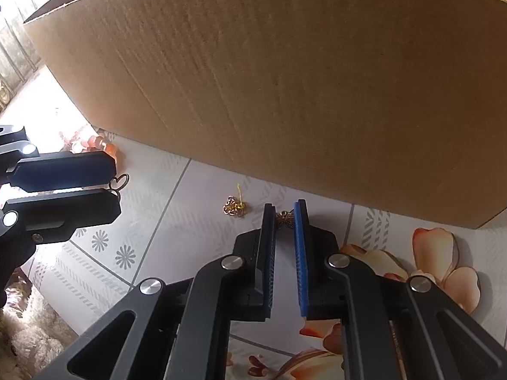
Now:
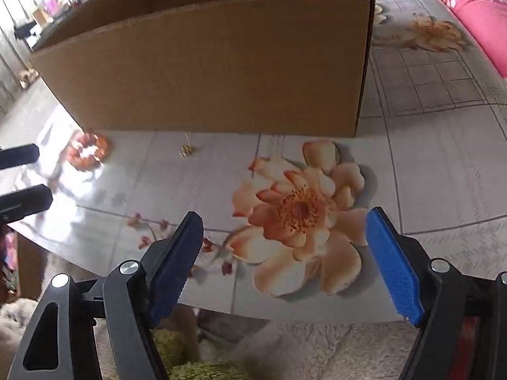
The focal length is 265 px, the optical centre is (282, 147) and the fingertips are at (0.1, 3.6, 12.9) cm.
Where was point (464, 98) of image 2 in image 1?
out of view
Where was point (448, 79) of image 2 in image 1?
out of view
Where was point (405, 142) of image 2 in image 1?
out of view
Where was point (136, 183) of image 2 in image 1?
[151, 237]
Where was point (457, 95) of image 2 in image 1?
out of view
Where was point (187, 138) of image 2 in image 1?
[238, 186]
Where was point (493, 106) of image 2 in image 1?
out of view
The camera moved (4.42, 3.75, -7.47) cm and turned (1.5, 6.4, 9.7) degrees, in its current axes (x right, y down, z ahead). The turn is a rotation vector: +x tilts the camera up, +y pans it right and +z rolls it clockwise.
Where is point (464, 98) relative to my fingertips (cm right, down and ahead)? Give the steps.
In image 1: out of view, so can't triangulate
Estimated depth ≈ 18.7 cm
Right of the camera ≈ 15.7 cm
Down from the camera ≈ -4.2 cm
Offset = (right, down, depth) − fingertips = (15.7, -4.2, 18.7) − (0.1, 3.6, 12.9) = (15.6, -7.8, 5.8) cm
Between the fingers? no
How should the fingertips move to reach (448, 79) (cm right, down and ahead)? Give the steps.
In image 1: out of view, so can't triangulate
Estimated depth ≈ 20.5 cm
Right of the camera ≈ 15.4 cm
Down from the camera ≈ -6.3 cm
Offset = (right, down, depth) − fingertips = (15.4, -6.3, 20.5) − (0.1, 3.6, 12.9) = (15.3, -9.9, 7.6) cm
Between the fingers? no
